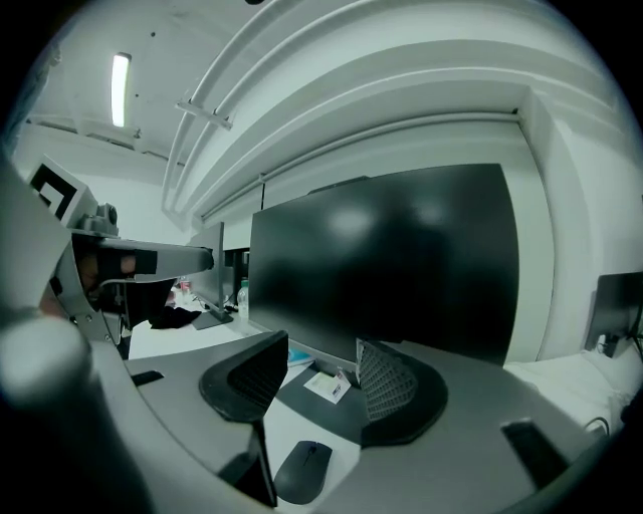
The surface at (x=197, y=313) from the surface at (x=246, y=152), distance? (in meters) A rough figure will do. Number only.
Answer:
1.24
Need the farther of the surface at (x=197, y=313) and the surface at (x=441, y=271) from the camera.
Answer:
surface at (x=197, y=313)
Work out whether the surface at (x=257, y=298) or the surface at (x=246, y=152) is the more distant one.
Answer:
surface at (x=246, y=152)
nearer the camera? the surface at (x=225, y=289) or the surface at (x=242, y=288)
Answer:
surface at (x=242, y=288)
